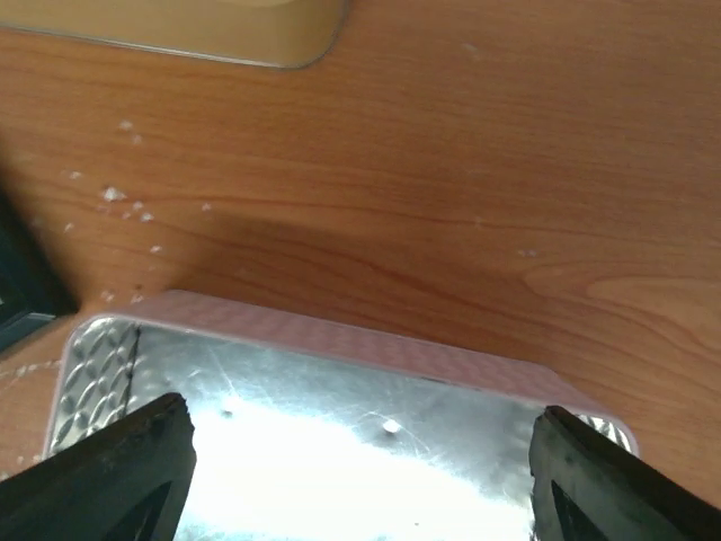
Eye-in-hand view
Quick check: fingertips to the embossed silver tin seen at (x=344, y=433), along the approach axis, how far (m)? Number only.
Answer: 0.055
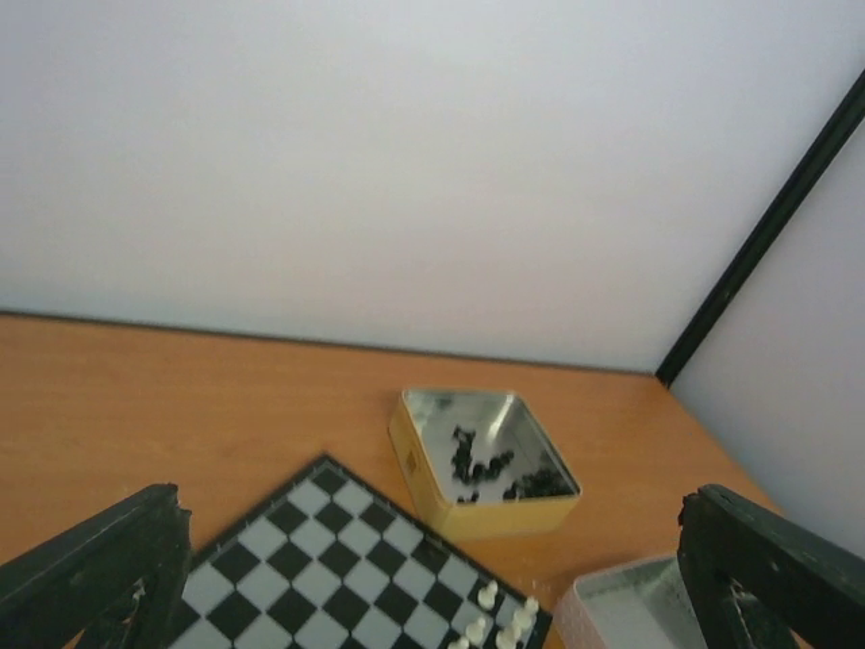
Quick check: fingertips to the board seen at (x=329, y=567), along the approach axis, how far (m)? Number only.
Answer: 0.262
